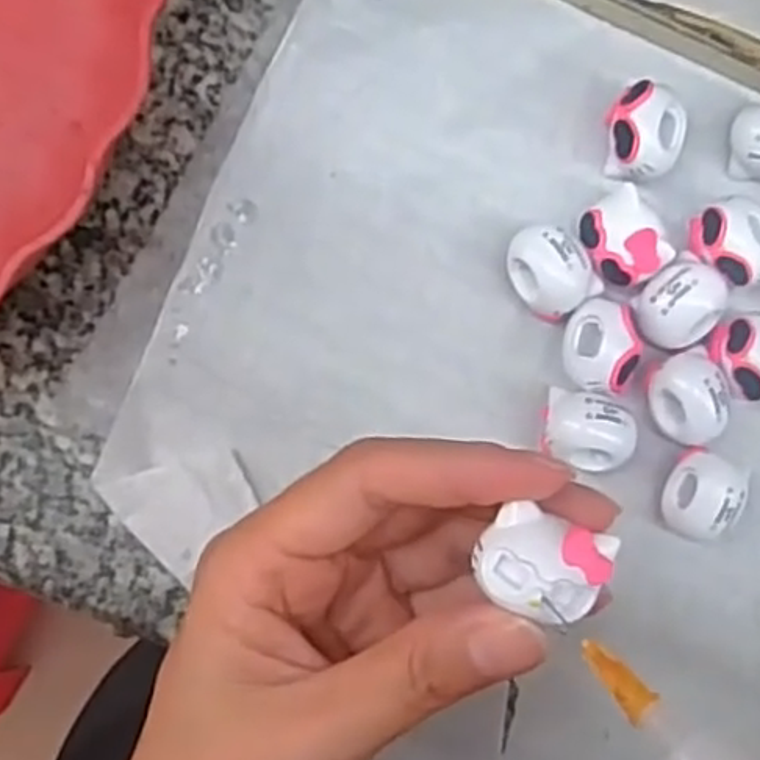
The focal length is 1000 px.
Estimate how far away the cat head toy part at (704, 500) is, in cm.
28.2
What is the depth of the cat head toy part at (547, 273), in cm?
27.8
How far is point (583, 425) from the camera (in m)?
0.271
